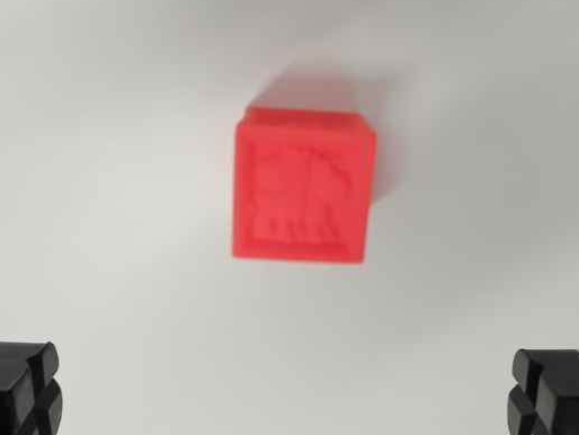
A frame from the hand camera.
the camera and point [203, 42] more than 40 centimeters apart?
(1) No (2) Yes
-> 1
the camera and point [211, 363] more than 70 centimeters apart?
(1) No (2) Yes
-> 1
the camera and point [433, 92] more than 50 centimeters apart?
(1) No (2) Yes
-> 1
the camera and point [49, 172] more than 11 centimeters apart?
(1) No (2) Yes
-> 2
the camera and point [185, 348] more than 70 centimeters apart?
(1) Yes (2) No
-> 2
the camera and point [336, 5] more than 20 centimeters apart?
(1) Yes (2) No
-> 1
